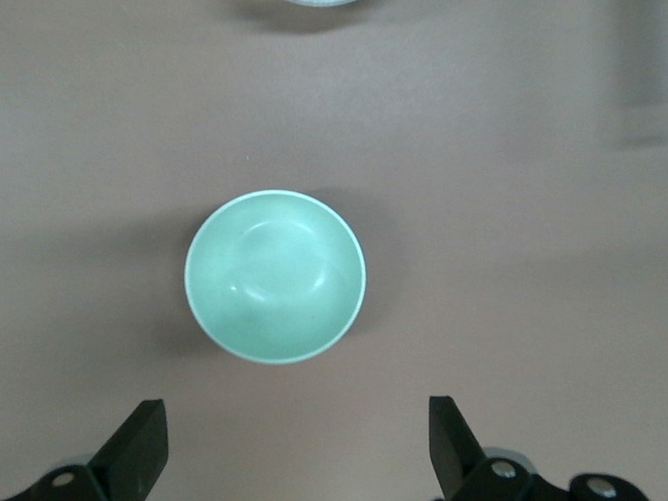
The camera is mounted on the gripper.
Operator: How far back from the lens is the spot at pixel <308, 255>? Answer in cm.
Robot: The depth is 36.3 cm.
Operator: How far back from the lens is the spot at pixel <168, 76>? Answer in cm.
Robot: The depth is 33.3 cm.
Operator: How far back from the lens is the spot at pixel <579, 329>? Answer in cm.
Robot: The depth is 40.1 cm.
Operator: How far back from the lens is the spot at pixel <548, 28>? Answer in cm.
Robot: The depth is 34.5 cm.
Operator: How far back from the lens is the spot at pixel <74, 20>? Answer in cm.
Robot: The depth is 32.0 cm.
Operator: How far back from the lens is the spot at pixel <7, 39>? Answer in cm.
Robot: The depth is 32.0 cm.
